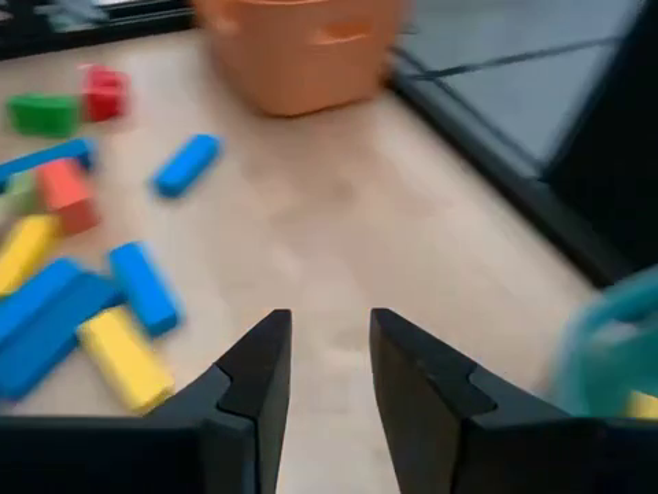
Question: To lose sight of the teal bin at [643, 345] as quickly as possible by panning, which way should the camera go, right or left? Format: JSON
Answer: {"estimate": "left"}

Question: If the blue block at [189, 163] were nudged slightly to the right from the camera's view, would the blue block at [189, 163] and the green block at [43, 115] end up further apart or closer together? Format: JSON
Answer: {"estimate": "further apart"}

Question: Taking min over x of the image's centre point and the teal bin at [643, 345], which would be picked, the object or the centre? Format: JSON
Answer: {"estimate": "the centre"}

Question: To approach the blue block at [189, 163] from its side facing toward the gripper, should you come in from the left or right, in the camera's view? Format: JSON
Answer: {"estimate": "right"}

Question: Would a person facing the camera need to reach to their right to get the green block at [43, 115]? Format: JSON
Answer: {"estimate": "yes"}

